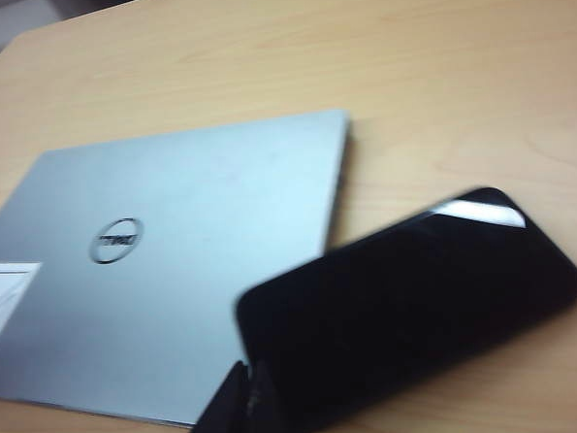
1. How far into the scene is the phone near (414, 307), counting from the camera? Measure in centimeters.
21.7 centimeters
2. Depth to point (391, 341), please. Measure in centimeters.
20.9 centimeters
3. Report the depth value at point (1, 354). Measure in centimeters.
29.8 centimeters
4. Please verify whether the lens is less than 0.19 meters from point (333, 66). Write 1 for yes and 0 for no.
0
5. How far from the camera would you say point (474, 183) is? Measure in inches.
10.8 inches
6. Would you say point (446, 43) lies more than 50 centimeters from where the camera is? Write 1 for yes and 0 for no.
0
